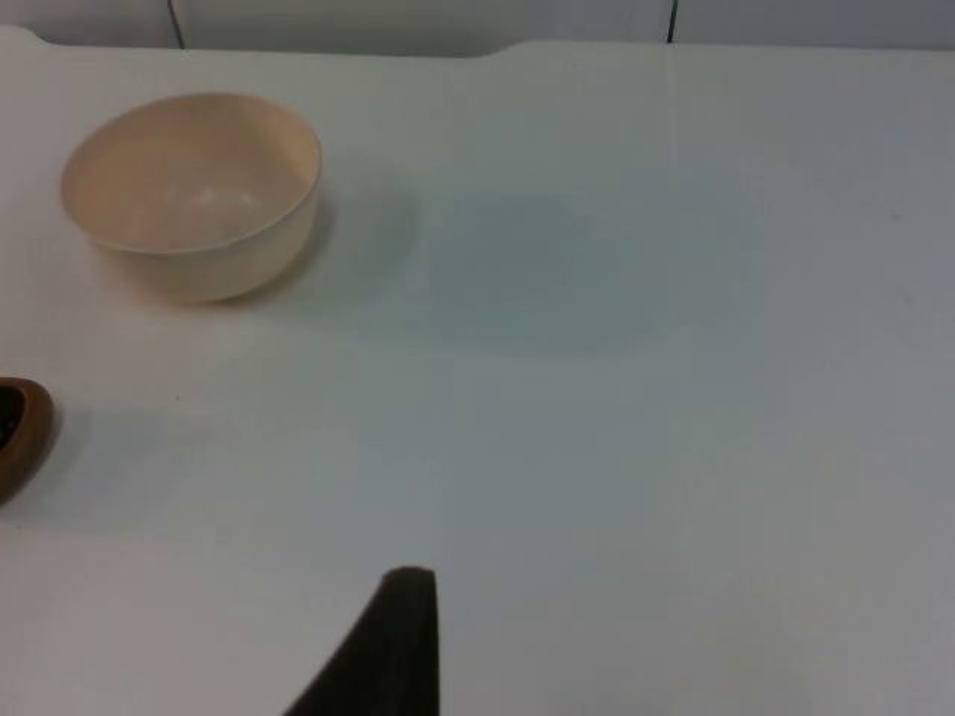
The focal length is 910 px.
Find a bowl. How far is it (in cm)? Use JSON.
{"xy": [194, 190], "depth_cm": 58.9}
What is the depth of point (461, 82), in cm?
69.3
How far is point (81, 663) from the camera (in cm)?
40.2
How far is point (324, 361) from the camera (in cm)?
51.3
